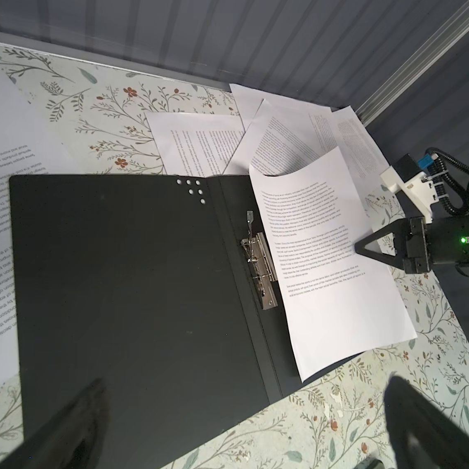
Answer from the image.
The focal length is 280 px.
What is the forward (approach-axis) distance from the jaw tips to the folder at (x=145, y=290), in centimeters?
It's 20.2 cm.
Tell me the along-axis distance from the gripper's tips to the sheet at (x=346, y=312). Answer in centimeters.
Roughly 28.7 cm.
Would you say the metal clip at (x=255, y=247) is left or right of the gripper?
Right.
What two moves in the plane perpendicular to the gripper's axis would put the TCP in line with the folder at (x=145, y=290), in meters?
Aligning the claw with the folder at (x=145, y=290) in gripper coordinates takes 0.114 m to the left and 0.111 m down.
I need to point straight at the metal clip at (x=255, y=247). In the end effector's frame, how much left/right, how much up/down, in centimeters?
Shift 1.9 cm to the right and 11.5 cm down.
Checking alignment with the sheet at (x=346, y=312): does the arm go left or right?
Right.
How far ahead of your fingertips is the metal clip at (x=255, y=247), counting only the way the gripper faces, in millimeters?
Estimated 304 mm.
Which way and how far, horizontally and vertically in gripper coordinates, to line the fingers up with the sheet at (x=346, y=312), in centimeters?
The in-plane displacement from the gripper axis to the sheet at (x=346, y=312) amounts to 16.7 cm to the right and 22.0 cm down.
